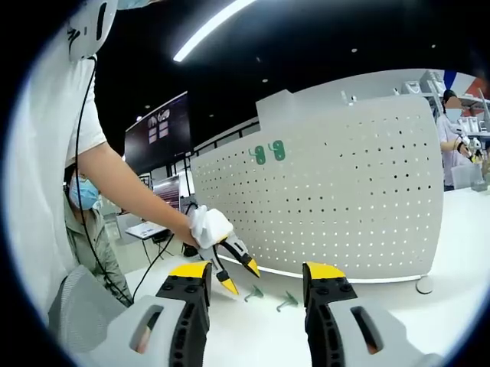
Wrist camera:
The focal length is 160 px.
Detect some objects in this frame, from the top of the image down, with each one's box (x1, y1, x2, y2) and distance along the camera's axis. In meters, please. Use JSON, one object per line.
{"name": "large black monitor", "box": [125, 92, 192, 174], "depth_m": 0.733}
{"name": "white pegboard", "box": [192, 96, 443, 279], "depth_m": 0.257}
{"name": "green plastic hook", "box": [268, 140, 286, 161], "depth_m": 0.345}
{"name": "green plastic hook", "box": [249, 145, 266, 165], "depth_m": 0.375}
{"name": "green plastic hook", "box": [276, 291, 299, 312], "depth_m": 0.276}

